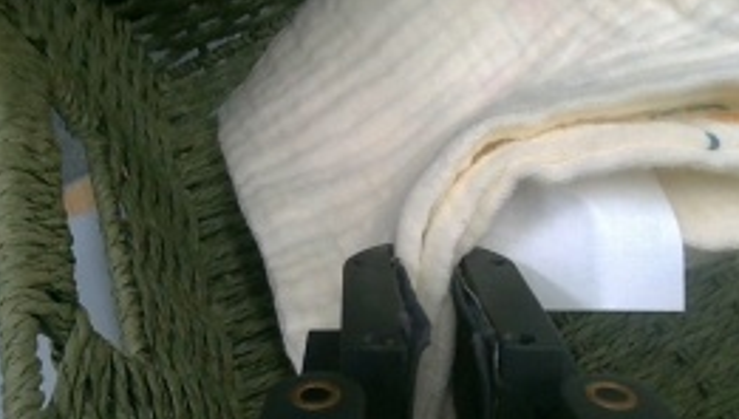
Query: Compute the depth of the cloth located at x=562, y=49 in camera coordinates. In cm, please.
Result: 13.2 centimeters
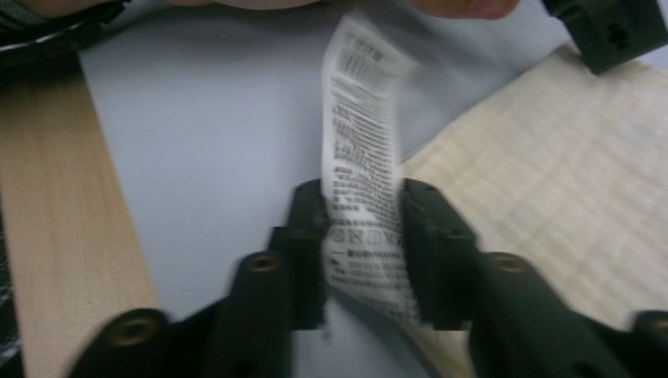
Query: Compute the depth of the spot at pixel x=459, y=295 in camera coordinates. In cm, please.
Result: 7.4 centimeters
